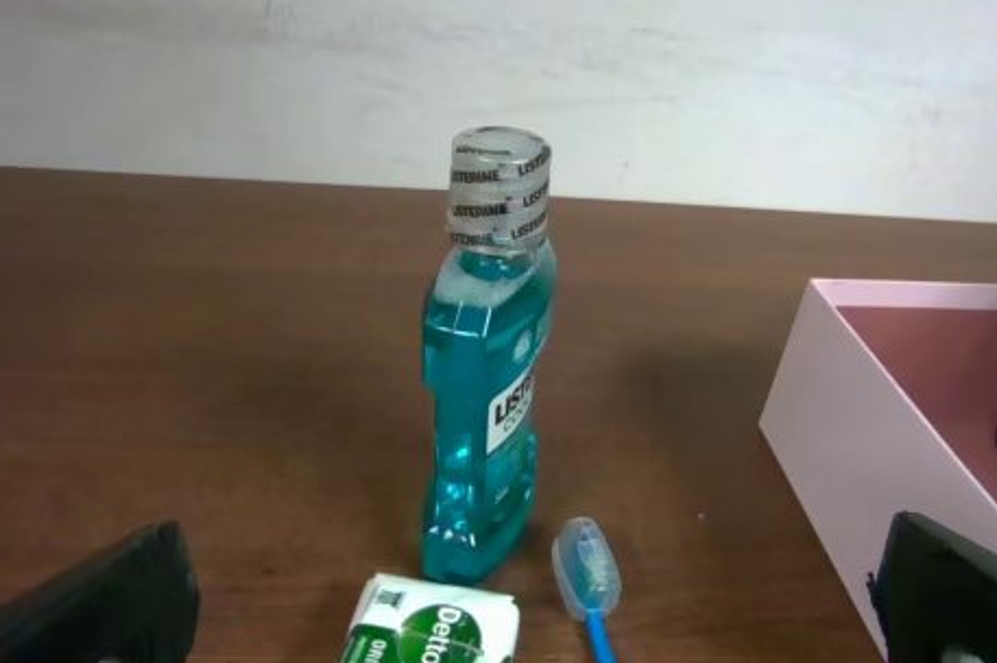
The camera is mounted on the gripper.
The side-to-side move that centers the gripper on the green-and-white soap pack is 3.6 cm left.
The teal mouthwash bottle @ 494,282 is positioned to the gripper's left.
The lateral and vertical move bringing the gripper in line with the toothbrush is 1.5 cm right and 13.8 cm down.
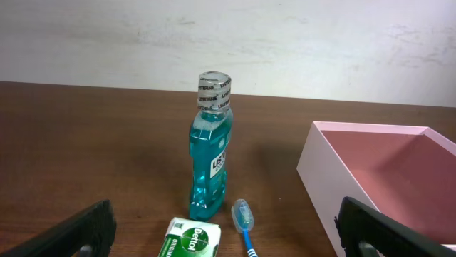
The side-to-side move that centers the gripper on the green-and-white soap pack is 3.5 cm left.
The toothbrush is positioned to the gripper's right.
